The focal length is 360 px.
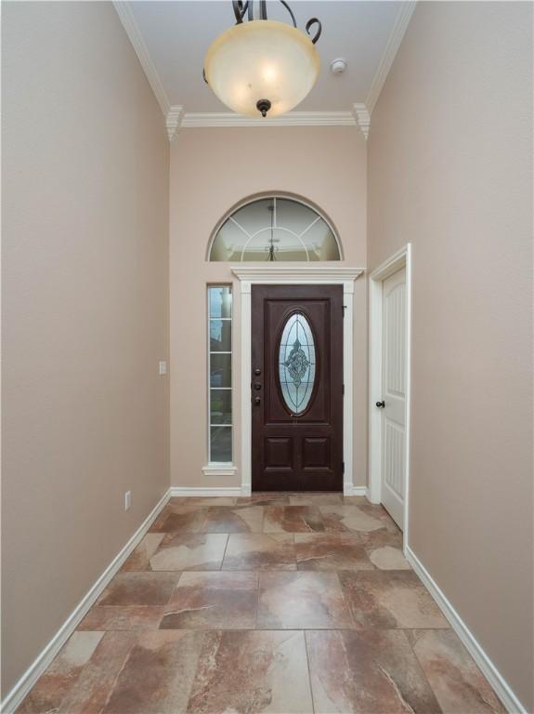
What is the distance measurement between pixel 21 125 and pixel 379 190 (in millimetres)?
2630

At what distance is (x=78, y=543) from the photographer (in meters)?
1.86

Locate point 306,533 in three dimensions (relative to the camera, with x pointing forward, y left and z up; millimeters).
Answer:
(2736, -298, -1346)

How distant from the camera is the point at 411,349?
7.84 ft

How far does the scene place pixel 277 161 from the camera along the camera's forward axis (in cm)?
353

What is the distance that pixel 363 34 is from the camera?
2.64 meters

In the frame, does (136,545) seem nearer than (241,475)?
Yes

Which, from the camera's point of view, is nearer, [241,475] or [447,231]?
[447,231]

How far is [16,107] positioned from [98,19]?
3.95 ft

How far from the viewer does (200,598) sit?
6.58 feet

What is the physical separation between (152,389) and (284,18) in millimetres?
2949

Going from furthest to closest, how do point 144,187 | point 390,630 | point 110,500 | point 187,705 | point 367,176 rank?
point 367,176
point 144,187
point 110,500
point 390,630
point 187,705

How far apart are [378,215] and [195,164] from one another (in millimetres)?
1844

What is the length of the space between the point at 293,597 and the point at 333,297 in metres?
2.53

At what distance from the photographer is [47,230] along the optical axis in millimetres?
1614

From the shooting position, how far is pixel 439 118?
1997 millimetres

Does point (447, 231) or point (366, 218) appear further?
point (366, 218)

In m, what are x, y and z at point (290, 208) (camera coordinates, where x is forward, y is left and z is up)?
(3.64, -0.24, 1.51)

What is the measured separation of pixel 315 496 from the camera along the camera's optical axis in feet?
11.4

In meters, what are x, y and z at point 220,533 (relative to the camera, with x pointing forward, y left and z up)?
(2.76, 0.36, -1.36)

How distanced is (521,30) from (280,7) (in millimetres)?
1835

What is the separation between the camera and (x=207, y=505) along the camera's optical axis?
332 centimetres

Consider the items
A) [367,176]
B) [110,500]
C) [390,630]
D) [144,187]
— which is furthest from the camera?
[367,176]
